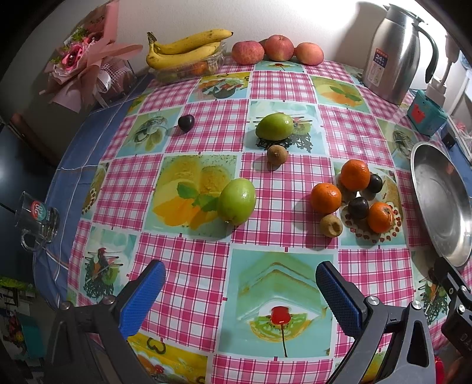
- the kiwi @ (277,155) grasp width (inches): 1
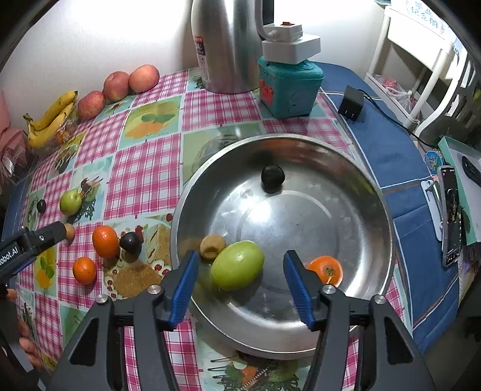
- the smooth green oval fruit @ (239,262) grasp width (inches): 2
